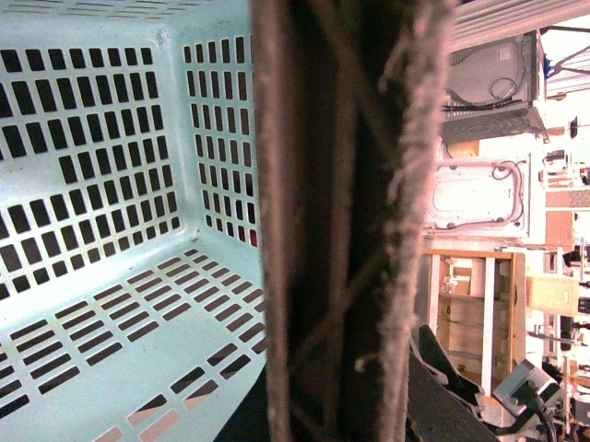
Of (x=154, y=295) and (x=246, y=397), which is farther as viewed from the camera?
(x=154, y=295)

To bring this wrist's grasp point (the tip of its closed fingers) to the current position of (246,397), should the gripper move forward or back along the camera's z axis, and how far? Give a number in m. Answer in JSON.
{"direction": "back", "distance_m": 0.032}

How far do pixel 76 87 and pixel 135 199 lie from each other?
0.100m

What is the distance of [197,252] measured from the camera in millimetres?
358

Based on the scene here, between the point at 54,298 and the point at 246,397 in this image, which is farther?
the point at 54,298

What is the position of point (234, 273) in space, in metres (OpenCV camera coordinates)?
(-0.054, 0.043, 0.333)

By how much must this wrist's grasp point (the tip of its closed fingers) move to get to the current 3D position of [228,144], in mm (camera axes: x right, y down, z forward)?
(-64, -90, 204)

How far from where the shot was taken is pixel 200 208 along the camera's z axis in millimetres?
358

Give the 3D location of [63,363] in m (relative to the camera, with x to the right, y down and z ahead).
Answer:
(-0.163, 0.097, 0.257)

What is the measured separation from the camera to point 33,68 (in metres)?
0.241

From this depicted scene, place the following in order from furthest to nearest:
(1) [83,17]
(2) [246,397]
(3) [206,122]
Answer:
(3) [206,122]
(1) [83,17]
(2) [246,397]

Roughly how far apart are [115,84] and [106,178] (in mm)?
74

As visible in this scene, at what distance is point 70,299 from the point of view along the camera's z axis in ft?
1.006

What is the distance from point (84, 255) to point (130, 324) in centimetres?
7.4

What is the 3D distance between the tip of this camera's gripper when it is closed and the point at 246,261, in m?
0.246

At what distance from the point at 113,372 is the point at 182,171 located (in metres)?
0.180

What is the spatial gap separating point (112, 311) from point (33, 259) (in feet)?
0.232

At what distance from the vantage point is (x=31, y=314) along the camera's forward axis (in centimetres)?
28.9

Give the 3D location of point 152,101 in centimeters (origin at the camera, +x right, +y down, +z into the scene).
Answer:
(-11.8, -10.3, 30.4)

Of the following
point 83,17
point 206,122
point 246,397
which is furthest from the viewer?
point 206,122

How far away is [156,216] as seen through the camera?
0.346 meters

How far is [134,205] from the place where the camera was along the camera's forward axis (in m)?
0.325

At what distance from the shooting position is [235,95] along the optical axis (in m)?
0.280

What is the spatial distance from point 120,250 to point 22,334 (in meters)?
0.095

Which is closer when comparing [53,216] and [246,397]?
[246,397]

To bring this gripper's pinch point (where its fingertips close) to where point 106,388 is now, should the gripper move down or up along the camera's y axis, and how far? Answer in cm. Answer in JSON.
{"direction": "down", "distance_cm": 8.6}

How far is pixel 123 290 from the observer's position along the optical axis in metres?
0.318
